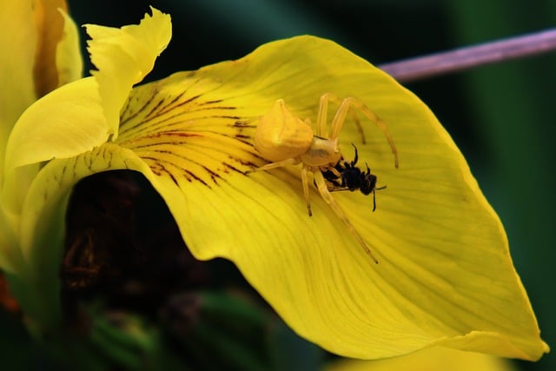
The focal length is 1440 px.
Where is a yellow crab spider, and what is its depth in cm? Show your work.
Location: (314, 147)
Opposite edges: (270, 109), (376, 260)
Size in the image = sqrt((376 - 270)^2 + (260 - 109)^2) = 184 px
Physical size: about 1.9 cm
Distance = focal length * physical size / size in the image = 1440 * 1.9 / 184 = 14.9 cm
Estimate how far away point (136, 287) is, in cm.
18.8
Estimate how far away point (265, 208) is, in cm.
14.3
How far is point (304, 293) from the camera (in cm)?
13.6
